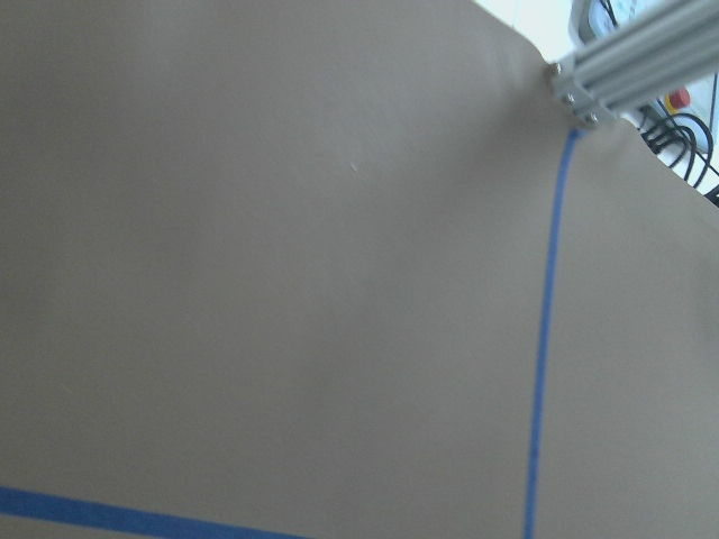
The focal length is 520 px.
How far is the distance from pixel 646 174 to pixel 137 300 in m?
0.446

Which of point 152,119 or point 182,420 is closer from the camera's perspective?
point 182,420

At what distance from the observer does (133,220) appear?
0.881 feet

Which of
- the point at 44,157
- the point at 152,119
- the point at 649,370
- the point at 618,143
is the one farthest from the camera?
the point at 618,143

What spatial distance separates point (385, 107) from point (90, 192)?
0.642 ft

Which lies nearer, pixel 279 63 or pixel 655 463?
pixel 279 63

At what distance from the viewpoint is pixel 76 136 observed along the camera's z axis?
0.867 ft

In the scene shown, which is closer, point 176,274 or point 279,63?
point 176,274

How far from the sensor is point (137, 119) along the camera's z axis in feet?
0.917

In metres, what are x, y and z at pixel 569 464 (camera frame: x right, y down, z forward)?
(0.144, 0.132, 0.357)

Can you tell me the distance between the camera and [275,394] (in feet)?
0.919

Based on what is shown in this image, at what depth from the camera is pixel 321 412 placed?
0.289 m

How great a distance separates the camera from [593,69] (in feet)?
1.423

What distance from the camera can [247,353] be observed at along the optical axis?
10.98 inches

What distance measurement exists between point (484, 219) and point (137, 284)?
0.237 m

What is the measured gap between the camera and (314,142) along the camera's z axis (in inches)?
12.87

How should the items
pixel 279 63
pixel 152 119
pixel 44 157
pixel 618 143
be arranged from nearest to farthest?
pixel 44 157
pixel 152 119
pixel 279 63
pixel 618 143

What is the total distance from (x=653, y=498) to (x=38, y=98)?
472 mm

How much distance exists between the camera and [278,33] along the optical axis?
32.9cm

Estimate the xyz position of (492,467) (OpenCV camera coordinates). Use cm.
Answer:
(8.4, 12.4, 32.9)

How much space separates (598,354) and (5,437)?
37.6cm

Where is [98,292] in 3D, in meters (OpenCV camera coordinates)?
(-0.127, 0.010, 0.253)

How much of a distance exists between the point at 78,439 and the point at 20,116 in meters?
0.158
